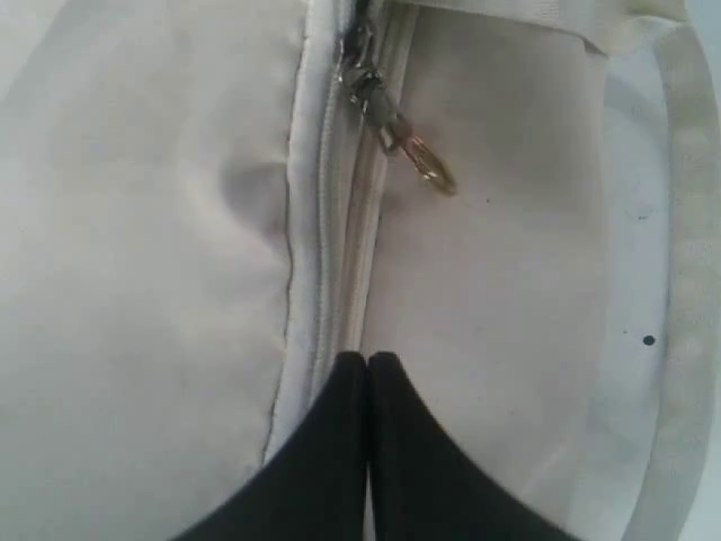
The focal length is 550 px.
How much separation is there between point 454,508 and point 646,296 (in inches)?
7.90

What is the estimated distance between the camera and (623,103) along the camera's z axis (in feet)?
0.752

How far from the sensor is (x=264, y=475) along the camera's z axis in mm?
73

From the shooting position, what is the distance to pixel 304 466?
0.246 feet

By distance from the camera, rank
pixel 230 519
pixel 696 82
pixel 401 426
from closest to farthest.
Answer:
pixel 230 519 < pixel 401 426 < pixel 696 82

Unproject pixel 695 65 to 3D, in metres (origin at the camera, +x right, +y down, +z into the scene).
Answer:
(0.126, -0.068, 0.211)

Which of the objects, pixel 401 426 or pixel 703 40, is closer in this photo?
pixel 401 426

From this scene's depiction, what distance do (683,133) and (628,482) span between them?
0.479 feet

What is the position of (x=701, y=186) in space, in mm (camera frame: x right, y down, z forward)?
(135, -23, 222)

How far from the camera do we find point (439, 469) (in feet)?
0.243

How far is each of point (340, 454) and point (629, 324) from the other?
0.641 ft

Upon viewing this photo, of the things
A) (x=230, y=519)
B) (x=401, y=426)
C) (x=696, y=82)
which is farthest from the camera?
(x=696, y=82)

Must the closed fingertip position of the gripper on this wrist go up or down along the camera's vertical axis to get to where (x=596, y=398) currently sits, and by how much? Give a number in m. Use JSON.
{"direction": "down", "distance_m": 0.033}

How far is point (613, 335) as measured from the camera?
23.7 centimetres

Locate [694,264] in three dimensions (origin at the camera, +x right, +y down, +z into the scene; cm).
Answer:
(13.5, 0.8, 22.6)

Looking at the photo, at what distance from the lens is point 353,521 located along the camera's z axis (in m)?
0.063

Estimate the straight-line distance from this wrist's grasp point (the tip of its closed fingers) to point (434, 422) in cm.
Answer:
3.4

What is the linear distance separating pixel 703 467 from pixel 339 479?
0.220 m

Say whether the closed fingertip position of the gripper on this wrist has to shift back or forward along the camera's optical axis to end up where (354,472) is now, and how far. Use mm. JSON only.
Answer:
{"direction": "back", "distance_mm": 45}

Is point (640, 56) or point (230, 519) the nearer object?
point (230, 519)

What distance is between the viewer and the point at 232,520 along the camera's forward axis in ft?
0.204

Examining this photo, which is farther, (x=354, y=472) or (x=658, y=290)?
(x=658, y=290)

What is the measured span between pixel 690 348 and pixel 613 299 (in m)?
0.034

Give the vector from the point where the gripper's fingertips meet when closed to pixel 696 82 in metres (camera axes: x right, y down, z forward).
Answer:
(0.127, -0.094, 0.094)

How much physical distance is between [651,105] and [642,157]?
0.068ft

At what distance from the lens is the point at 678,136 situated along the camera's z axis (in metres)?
0.224

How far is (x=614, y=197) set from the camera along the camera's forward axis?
233mm
